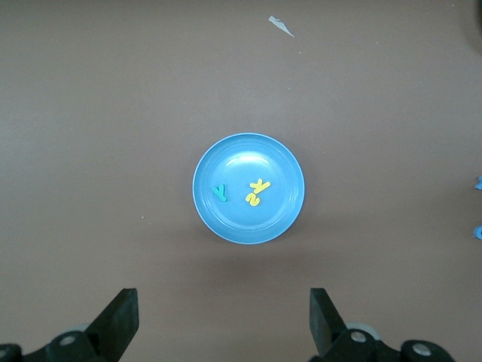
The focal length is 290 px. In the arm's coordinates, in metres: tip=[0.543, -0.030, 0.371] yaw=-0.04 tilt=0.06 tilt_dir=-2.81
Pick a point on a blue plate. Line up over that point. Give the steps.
Blue plate: at (248, 181)
Spot straight below the gripper: (249, 196)
Gap right in the image ≈ -0.001 m
Gap up in the image ≈ 0.026 m
Image right, in the arm's axes = (cos(yaw), sin(yaw)) = (cos(-0.04), sin(-0.04)) = (0.999, -0.040)
Image up, in the arm's axes = (-sin(yaw), cos(yaw)) = (0.040, 0.999)
Move = gap right × image right + gap up × image up = -0.001 × (0.999, -0.040) + 0.026 × (0.040, 0.999) = (0.000, 0.026) m
New position = tip + move = (0.543, -0.030) + (0.000, 0.026) = (0.543, -0.004) m
Distance to move = √(0.000² + 0.026²) = 0.026 m
Lined up before moving (within 0.02 m)? 0.026 ≥ 0.02, so no
